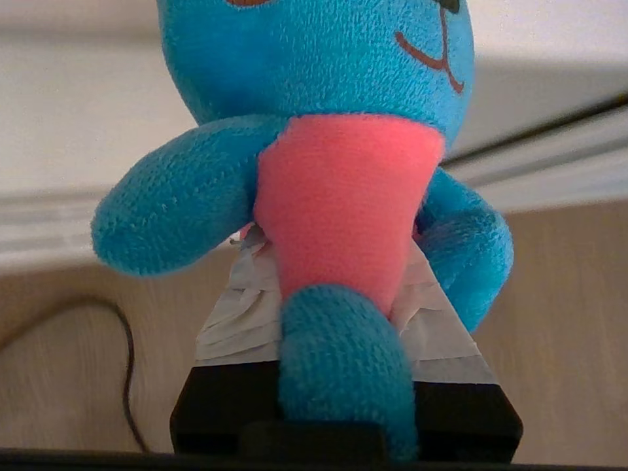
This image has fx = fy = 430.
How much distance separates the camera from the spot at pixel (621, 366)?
1.203 m.
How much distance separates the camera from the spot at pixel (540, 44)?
0.391 m.
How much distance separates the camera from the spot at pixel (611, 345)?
1.199 m.
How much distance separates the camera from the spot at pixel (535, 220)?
1.145 m.
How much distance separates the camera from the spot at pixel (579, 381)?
1.131 m.
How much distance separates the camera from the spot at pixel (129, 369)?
0.694 m.
